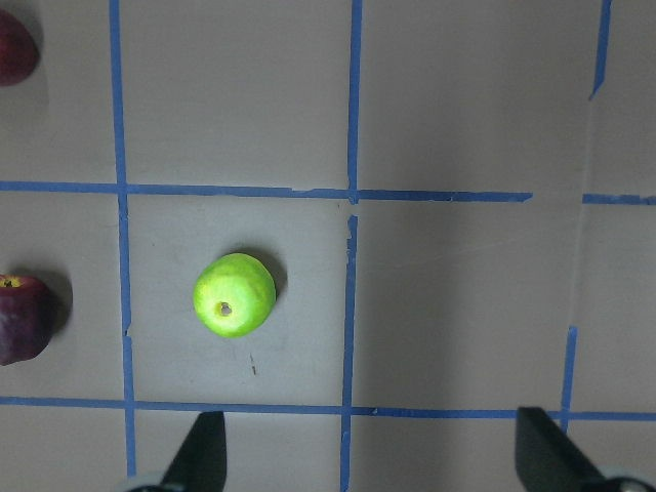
### Pick the item nearer the photo's left edge: the lime green apple at (236,289) or the dark maroon apple at (28,310)?
the dark maroon apple

### Where should a robot be, left or right of the dark maroon apple at (28,310), to pull it away from the side edge of the picture it's nearest?
right

